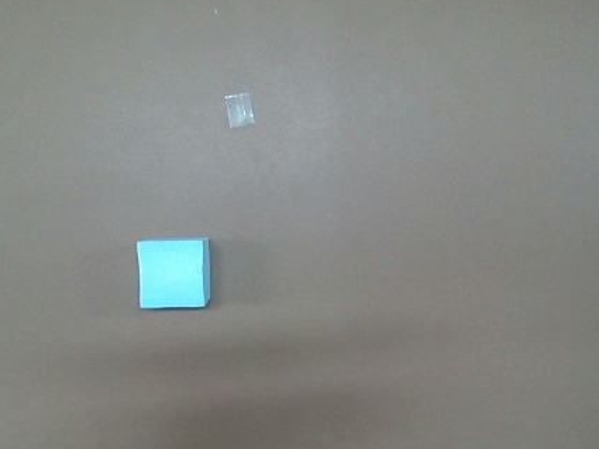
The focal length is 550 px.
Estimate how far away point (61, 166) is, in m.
0.535
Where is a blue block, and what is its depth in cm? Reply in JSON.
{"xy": [174, 265], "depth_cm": 49.7}
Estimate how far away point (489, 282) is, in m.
0.565
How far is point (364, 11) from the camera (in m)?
0.518
